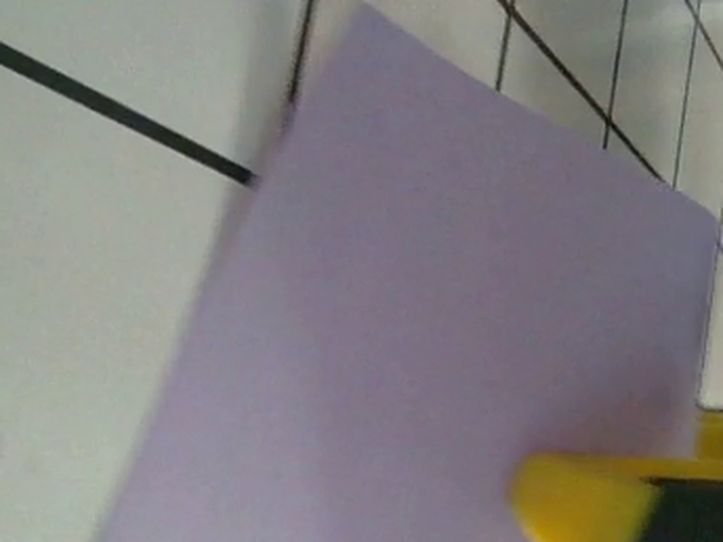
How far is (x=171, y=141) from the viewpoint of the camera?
0.179 metres

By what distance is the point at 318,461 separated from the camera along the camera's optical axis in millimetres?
216

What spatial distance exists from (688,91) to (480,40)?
0.758ft

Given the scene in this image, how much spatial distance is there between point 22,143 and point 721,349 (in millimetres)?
510

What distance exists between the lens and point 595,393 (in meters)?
0.227

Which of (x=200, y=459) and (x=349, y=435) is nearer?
(x=200, y=459)

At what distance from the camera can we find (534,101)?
322 millimetres

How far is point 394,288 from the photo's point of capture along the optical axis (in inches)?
9.10

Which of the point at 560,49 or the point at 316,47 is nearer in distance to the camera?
the point at 316,47

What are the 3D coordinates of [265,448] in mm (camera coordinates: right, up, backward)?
(-24, -44, -204)

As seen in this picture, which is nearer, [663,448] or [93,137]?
[93,137]

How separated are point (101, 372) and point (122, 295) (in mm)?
17

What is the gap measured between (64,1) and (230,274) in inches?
2.71

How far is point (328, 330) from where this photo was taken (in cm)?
21.9

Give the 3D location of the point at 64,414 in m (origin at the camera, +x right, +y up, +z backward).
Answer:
(-0.058, -0.028, -0.157)

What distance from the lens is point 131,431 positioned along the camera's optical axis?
171 millimetres

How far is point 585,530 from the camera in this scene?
19.5 centimetres
